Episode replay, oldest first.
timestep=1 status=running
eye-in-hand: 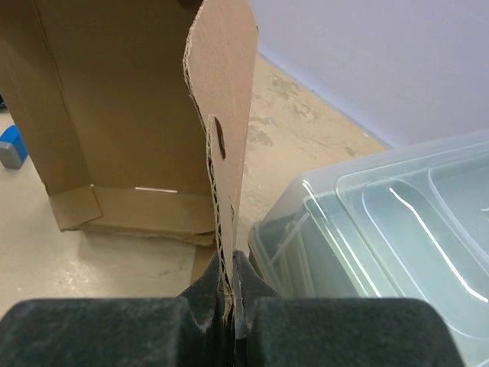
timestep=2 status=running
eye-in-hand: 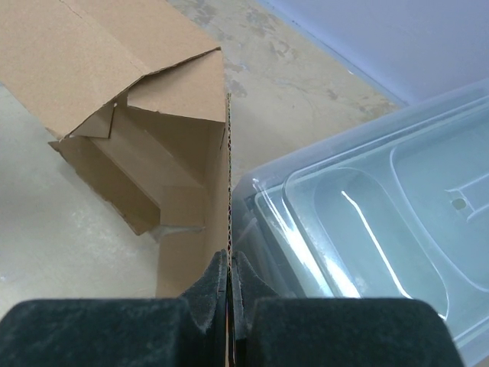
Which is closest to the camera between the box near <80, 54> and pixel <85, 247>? The box near <80, 54>
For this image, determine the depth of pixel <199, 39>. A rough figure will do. Roughly 213 millimetres
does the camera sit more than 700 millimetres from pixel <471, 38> Nope
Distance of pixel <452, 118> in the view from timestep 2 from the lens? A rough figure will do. Roughly 305 millimetres
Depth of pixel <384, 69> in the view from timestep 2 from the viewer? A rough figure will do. Roughly 601 millimetres
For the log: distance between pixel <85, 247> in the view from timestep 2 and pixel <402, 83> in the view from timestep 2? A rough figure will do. Roughly 576 millimetres
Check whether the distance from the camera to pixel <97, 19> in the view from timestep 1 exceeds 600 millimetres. Nope
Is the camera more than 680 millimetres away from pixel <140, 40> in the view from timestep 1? Nope
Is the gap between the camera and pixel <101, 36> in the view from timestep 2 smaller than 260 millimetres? Yep
